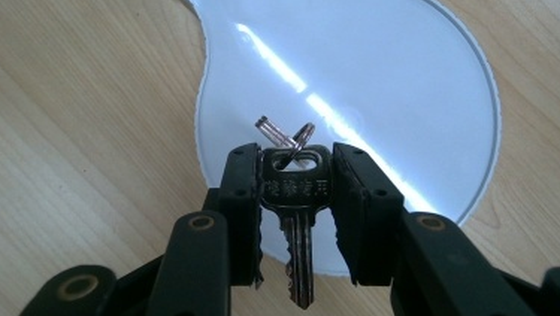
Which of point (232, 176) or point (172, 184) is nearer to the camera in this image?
point (232, 176)

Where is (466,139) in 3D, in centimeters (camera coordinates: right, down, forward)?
(10.6, -1.1, 18.8)

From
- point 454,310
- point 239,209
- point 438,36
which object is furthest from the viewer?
point 438,36

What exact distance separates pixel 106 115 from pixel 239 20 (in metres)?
0.100

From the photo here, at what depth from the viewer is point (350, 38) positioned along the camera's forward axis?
0.609 ft

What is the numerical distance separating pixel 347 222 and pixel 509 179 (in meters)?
0.159

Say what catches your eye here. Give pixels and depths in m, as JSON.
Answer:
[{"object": "key", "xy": [294, 212], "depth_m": 0.103}]

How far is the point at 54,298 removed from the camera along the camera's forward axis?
51 mm

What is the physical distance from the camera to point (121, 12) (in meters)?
0.193

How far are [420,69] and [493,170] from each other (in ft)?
0.231

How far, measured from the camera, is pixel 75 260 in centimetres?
19.9

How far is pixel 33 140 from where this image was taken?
197 mm

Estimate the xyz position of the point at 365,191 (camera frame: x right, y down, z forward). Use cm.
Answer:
(2.0, 0.8, 7.8)

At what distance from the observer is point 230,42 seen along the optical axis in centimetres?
18.1

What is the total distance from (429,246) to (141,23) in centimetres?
19.9

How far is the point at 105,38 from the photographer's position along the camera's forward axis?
0.636 ft

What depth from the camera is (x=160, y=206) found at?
19.8cm

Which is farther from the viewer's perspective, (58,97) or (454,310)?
(58,97)
